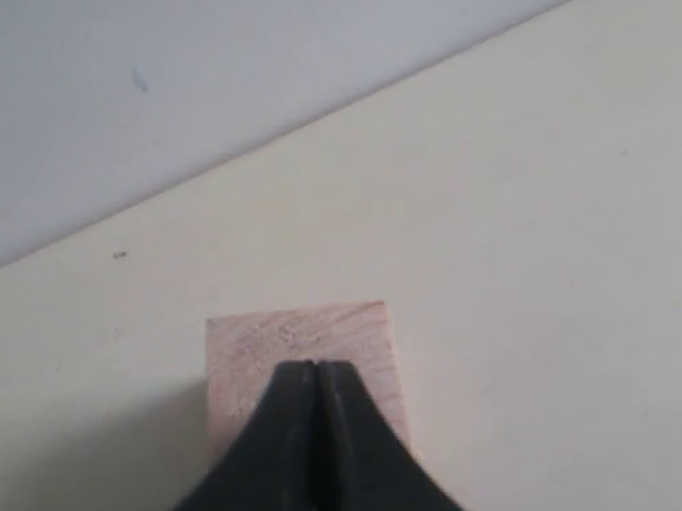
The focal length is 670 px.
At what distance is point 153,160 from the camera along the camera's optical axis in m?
0.190

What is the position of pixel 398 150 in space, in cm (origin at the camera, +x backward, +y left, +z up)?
(-21.1, -1.8, 3.3)

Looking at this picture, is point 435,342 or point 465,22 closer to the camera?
point 435,342

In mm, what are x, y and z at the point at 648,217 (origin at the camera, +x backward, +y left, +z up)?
(-202, -89, 11)

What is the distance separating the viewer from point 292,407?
98 mm

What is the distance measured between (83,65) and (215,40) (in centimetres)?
3.3

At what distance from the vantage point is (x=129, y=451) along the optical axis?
16.7 cm

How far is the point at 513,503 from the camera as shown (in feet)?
0.539

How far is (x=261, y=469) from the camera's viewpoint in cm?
8.2

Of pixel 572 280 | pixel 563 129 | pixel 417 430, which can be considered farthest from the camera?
pixel 563 129

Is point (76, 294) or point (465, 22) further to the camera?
point (465, 22)

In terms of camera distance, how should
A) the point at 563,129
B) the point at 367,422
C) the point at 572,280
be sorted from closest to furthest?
the point at 367,422 < the point at 572,280 < the point at 563,129

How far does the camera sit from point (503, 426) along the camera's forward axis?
6.79 inches

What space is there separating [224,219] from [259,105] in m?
0.035

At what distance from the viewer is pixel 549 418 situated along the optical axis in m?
0.174

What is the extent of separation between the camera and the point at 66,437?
0.168m

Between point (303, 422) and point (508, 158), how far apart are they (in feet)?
0.459

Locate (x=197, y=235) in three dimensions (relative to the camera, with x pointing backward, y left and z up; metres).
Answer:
(-0.195, 0.042, 0.006)

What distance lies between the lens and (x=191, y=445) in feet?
0.551

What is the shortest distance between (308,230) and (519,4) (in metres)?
0.109

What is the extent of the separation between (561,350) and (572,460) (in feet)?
0.091

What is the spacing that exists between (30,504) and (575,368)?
138 millimetres

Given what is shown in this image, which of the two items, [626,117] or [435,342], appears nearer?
[435,342]
